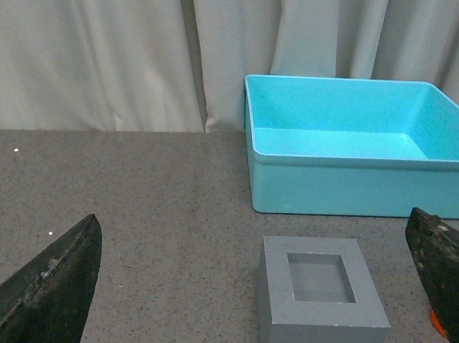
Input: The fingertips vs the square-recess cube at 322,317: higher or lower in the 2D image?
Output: higher
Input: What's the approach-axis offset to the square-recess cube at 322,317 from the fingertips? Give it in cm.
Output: roughly 10.2 cm
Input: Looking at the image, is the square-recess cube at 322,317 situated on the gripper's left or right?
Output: right
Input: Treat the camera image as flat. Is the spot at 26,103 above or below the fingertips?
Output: above
